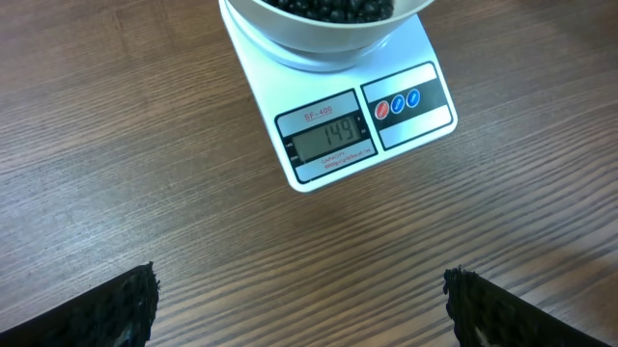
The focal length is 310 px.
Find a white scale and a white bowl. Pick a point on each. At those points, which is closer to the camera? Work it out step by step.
White scale: at (354, 115), depth ~ 24.4 cm
White bowl: at (299, 33), depth ~ 17.4 cm
Compare the depths: 17.4 < 24.4
Answer: white bowl
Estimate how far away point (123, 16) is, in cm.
24.8
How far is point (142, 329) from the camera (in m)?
0.088
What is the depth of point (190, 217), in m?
0.238
